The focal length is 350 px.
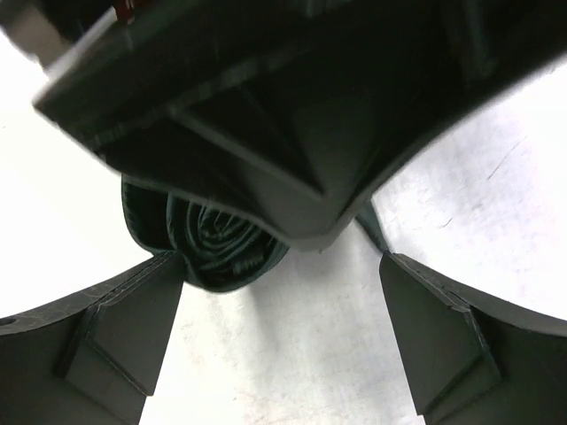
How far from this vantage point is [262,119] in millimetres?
66

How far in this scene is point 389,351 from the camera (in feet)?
0.629

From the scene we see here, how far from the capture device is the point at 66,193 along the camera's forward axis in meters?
0.229

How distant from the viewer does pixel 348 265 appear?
0.197 m

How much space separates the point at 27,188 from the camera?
234mm

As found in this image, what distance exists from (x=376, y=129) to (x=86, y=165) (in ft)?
0.716

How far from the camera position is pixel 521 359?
0.063 m

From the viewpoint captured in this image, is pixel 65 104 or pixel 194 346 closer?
pixel 65 104

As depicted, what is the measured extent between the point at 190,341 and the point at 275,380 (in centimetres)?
5.5

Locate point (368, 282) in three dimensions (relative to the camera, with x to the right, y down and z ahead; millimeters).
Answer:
(48, 40, 195)

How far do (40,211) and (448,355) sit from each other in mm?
252

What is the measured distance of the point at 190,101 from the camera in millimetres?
51

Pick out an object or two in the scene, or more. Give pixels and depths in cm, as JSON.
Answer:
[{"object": "roll", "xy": [221, 238], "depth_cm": 15.7}]

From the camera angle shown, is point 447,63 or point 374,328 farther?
point 374,328

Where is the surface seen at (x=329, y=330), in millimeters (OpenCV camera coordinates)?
(27, 68, 197)

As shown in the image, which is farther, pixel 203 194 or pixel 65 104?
pixel 203 194

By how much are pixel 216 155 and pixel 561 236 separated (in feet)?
0.629

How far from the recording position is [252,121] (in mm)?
66
